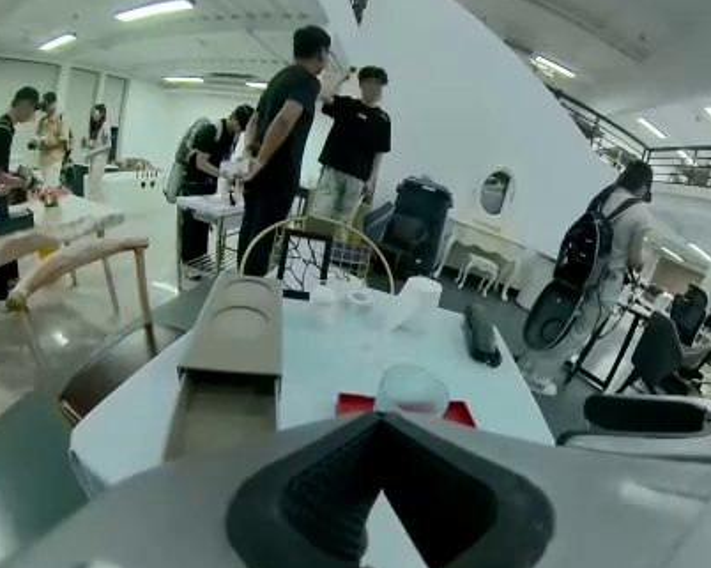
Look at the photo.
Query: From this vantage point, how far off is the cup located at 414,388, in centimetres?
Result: 28.4
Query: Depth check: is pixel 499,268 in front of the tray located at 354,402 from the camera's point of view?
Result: no
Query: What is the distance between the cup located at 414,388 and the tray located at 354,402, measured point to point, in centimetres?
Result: 10.4
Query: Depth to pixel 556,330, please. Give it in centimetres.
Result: 133.7
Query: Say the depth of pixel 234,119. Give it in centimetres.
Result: 180.2
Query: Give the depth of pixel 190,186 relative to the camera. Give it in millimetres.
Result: 1954
